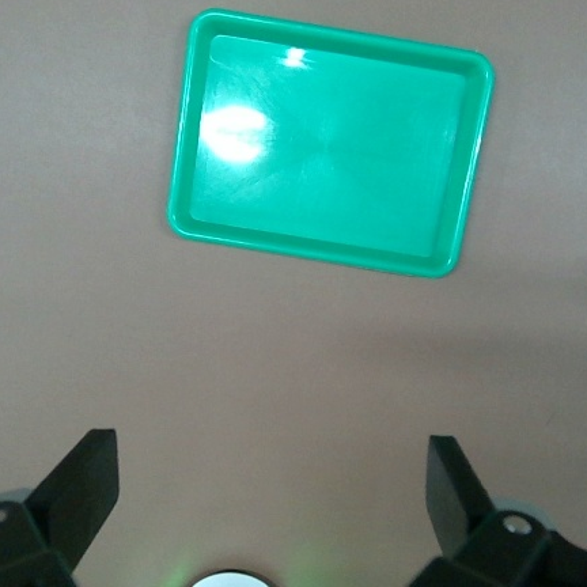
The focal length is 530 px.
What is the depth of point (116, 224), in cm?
62.5
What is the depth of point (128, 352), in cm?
65.0
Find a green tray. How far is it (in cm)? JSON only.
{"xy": [330, 141], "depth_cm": 60.8}
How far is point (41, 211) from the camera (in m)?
0.623
